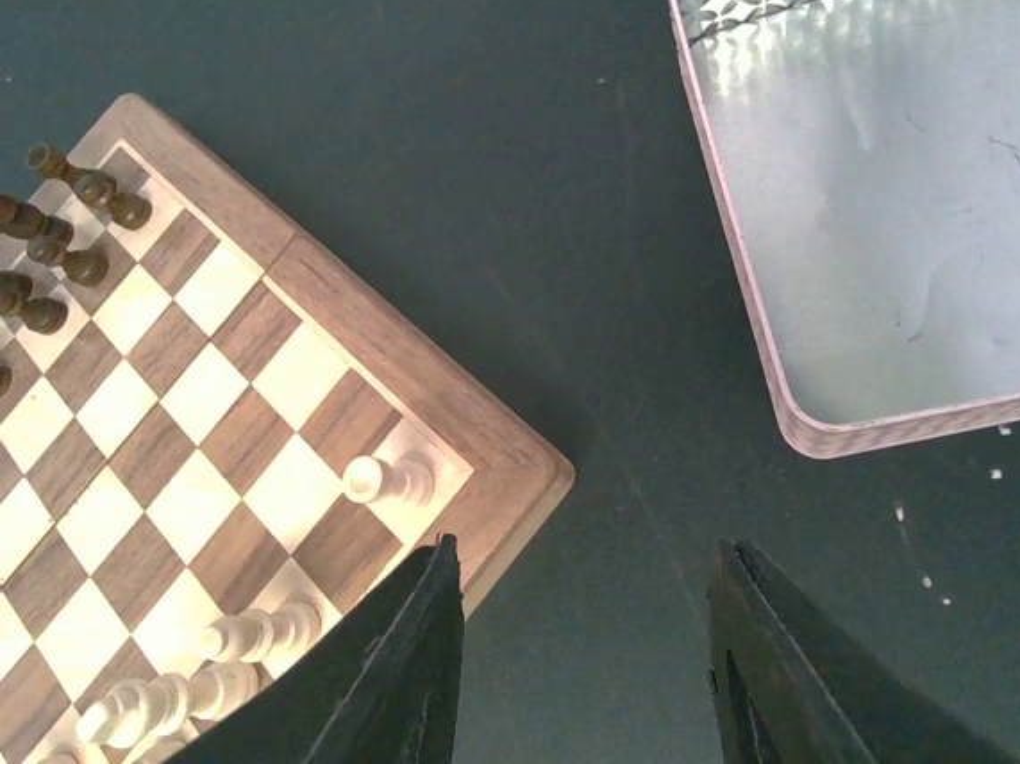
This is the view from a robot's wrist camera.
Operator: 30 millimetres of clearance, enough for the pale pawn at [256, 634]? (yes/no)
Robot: yes
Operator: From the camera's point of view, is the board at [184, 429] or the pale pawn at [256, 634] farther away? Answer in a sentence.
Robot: The board is deeper.
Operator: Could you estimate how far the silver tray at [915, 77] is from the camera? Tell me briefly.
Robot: Close to 249 millimetres.
